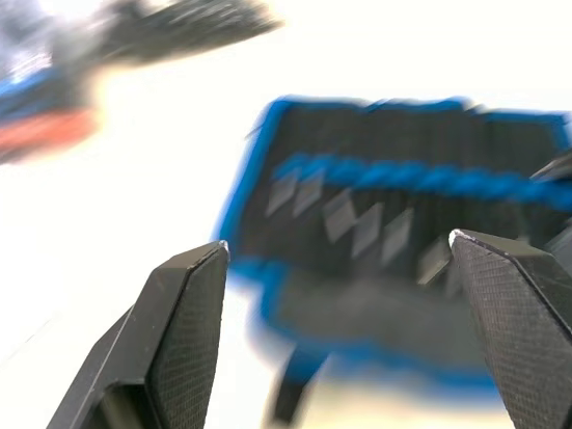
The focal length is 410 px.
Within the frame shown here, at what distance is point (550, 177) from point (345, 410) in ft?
0.582

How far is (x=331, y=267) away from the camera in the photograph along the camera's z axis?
0.654 feet

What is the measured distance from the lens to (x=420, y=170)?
0.239m

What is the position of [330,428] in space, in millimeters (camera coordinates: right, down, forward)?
(17, 82, 156)

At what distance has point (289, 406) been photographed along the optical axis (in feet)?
0.529

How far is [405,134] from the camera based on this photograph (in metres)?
0.264

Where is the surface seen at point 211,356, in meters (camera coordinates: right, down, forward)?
(-0.016, 0.030, 0.088)

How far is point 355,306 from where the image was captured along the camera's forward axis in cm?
18.4

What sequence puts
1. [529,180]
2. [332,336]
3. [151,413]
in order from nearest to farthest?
1. [151,413]
2. [332,336]
3. [529,180]

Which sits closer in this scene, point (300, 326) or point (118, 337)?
point (118, 337)

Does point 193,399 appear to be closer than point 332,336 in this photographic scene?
Yes

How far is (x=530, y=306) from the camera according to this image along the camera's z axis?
0.068 meters

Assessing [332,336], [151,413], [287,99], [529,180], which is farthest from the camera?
[287,99]

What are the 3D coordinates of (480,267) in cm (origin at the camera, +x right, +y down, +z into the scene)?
(4.4, 1.2, 8.9)

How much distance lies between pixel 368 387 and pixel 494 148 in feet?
0.565

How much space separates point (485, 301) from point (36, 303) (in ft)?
0.674

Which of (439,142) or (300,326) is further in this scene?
(439,142)

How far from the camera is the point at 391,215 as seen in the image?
0.713 feet

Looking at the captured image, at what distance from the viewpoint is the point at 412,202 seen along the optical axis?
222 millimetres

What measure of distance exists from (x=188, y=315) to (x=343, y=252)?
0.140 metres

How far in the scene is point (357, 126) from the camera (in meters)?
0.273

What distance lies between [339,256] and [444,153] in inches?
4.06

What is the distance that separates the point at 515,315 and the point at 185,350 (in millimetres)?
60
